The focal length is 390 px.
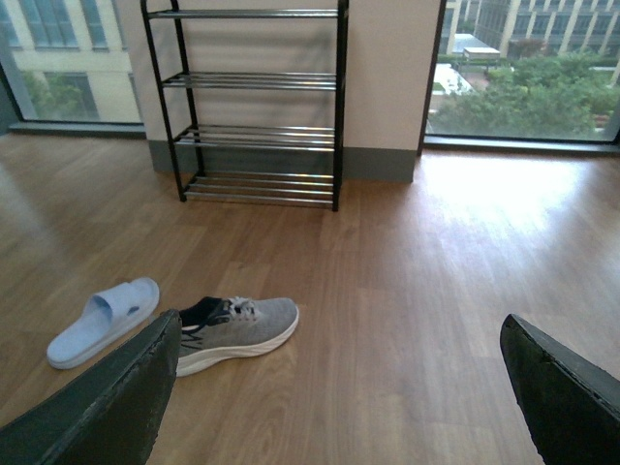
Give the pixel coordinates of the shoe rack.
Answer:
(254, 108)

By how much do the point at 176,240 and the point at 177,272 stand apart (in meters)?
0.148

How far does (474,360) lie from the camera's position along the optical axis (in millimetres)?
709

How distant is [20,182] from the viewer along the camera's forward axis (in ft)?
4.518

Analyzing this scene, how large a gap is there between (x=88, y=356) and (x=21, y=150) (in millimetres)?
1401

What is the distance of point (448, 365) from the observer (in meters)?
0.700

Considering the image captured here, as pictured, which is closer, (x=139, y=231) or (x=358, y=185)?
(x=139, y=231)

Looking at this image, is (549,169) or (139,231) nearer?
(139,231)

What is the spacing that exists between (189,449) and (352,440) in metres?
0.245

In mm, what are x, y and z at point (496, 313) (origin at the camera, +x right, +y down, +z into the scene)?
(393, 161, 810)

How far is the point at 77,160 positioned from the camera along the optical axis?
1575 millimetres

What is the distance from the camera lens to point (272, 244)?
103.2 centimetres

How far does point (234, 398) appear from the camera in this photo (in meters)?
0.642

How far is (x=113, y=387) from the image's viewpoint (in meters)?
0.070

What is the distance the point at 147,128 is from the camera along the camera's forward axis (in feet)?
4.720

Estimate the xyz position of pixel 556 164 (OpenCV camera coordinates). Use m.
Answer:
(0.990, -0.293, 1.536)

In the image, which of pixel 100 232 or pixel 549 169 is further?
pixel 549 169

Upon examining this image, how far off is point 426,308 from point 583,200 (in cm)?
84.0
